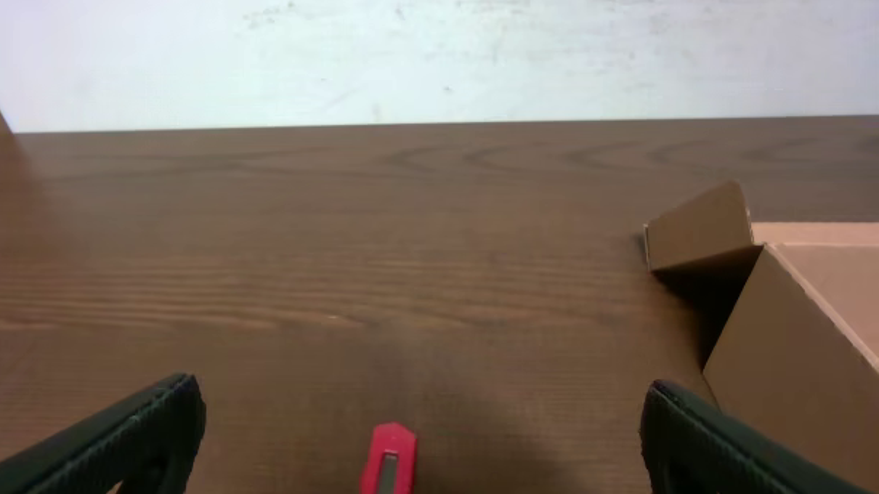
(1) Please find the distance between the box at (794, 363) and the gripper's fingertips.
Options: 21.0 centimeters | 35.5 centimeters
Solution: 21.0 centimeters
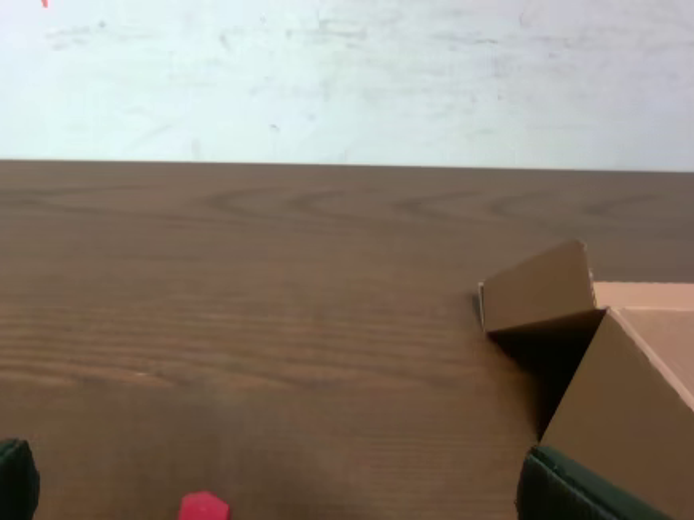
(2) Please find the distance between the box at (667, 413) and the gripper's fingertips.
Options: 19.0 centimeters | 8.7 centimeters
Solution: 19.0 centimeters
